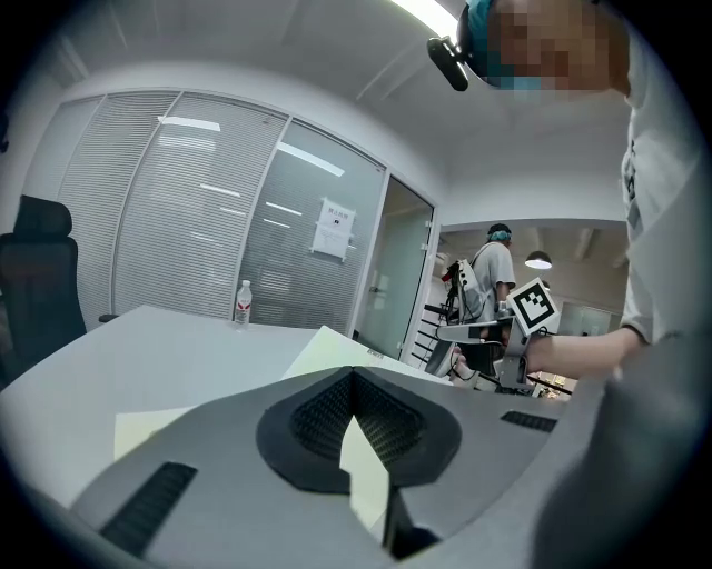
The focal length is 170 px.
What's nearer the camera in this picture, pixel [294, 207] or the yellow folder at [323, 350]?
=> Going with the yellow folder at [323, 350].
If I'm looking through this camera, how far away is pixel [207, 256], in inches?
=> It's 37.4 in away.
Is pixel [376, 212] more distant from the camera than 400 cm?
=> no
